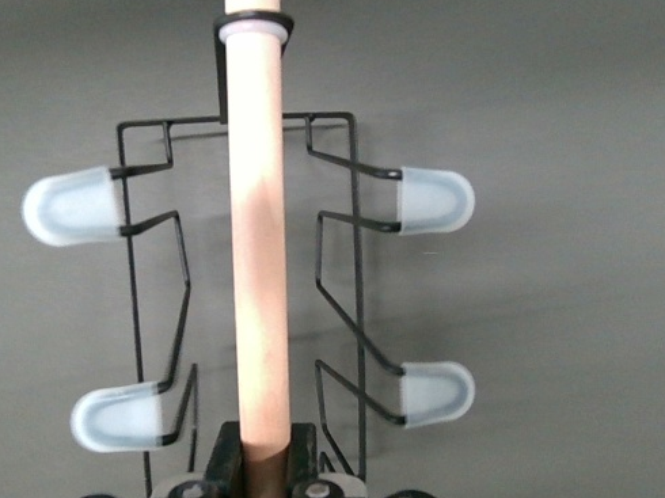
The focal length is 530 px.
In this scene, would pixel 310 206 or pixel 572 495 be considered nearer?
pixel 310 206

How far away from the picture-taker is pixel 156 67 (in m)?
0.32

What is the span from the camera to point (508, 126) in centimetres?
34.0

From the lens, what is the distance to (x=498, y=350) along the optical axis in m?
0.36

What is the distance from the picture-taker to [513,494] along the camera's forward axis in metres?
0.37

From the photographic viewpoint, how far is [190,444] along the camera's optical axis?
352 mm

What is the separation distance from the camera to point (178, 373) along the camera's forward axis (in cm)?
34.6

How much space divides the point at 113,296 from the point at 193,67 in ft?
0.51

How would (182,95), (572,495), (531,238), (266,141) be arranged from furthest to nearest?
1. (572,495)
2. (531,238)
3. (182,95)
4. (266,141)

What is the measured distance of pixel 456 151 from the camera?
0.34 m

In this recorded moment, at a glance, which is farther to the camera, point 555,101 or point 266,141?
point 555,101

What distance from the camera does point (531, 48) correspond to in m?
0.34

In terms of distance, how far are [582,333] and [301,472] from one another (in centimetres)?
28.9

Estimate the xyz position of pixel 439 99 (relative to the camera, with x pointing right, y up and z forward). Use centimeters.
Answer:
(6.6, 9.2, 33.5)

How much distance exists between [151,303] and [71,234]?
20.3 cm

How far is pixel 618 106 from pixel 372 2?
0.545 ft

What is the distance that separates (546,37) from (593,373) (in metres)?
0.22

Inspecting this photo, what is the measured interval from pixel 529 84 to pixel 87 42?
27.4 cm

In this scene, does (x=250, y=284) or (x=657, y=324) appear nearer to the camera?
(x=250, y=284)

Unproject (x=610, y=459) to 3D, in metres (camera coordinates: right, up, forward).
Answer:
(0.195, -0.148, 0.370)

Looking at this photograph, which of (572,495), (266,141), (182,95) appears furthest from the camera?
(572,495)

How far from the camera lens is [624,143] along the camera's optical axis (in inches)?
13.57

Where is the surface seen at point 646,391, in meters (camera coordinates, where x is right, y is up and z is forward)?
(0.215, -0.098, 0.365)
